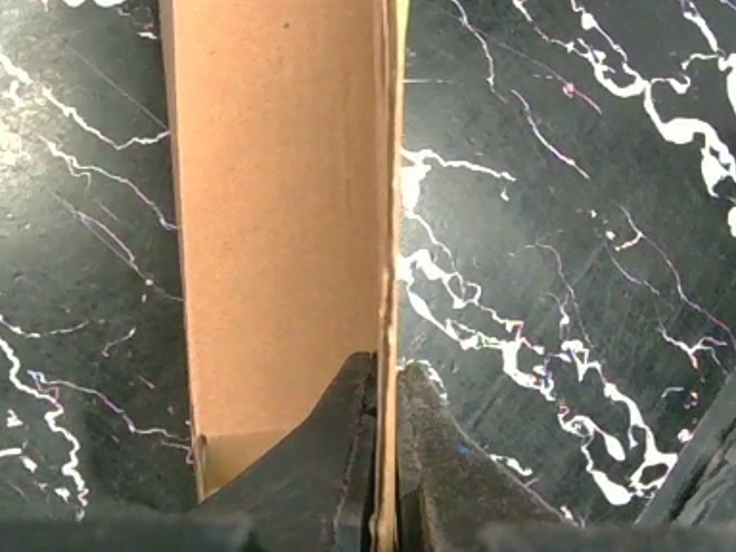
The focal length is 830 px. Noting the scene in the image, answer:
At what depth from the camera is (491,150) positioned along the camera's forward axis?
0.338 meters

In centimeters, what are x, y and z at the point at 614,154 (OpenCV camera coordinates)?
(11.0, -5.4, 36.5)

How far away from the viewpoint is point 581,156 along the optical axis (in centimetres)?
35.8

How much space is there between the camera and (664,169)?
37.7 cm

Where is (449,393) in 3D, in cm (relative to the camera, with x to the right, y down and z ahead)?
(3.3, 4.8, 33.5)

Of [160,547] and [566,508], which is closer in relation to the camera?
[160,547]

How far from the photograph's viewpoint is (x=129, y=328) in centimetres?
28.3

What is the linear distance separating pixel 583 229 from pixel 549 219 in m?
0.019

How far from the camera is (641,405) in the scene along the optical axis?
37.7 cm

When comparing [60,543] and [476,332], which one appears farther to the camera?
[476,332]

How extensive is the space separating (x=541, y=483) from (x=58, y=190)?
22.7 centimetres

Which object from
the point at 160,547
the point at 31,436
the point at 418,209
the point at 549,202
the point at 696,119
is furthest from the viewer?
the point at 696,119

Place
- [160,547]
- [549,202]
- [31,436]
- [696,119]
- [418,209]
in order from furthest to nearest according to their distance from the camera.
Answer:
[696,119] → [549,202] → [418,209] → [31,436] → [160,547]

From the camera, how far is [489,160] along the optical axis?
0.339 m

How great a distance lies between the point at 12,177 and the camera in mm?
267

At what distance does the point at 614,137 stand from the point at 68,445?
0.838 feet

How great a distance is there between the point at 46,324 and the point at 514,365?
18.3 cm

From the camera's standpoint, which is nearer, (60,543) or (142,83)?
(60,543)

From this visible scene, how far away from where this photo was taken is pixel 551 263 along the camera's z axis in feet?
1.157

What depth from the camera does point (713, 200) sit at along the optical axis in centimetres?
39.1

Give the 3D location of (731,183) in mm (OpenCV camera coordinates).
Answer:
(177, -45, 395)

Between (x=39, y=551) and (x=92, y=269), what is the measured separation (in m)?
0.256

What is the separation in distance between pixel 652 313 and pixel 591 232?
0.052 meters
